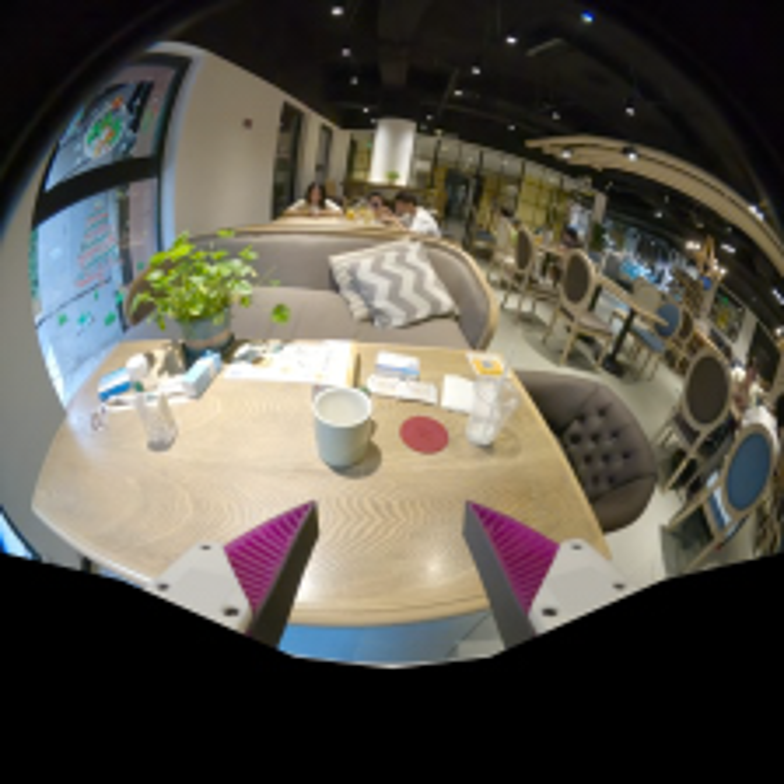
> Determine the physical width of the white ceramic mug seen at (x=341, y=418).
6.8 centimeters
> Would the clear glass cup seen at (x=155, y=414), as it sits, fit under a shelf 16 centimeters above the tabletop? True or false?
true
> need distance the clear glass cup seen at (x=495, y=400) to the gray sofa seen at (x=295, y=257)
135.2 centimeters
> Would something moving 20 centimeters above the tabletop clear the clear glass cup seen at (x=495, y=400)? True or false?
true
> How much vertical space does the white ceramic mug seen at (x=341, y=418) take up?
9.6 centimeters
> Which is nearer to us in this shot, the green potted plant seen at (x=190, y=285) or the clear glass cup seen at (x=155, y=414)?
the clear glass cup
